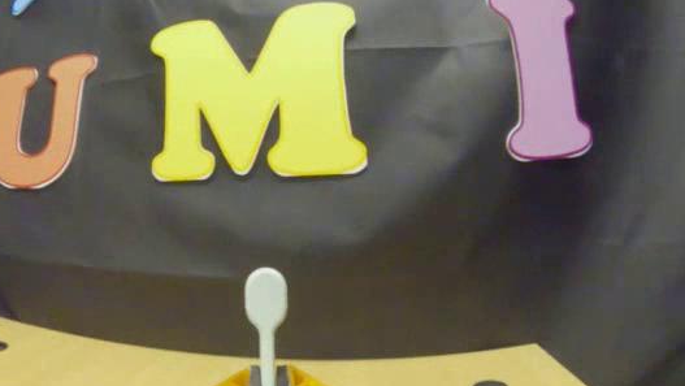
Query: Work out how far the toothbrush seen at (265, 330) is from point (46, 196). Roughly is fine.
Result: Looks like 774 millimetres.
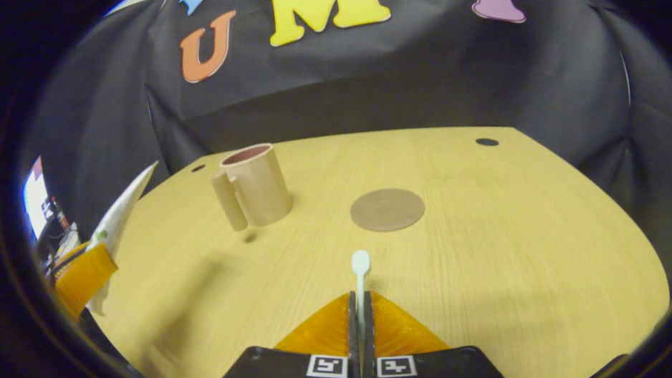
Query: Work out how far the cup seen at (253, 184) is from the coaster seen at (388, 208). Roughly is fine.
Result: Looks like 174 millimetres.
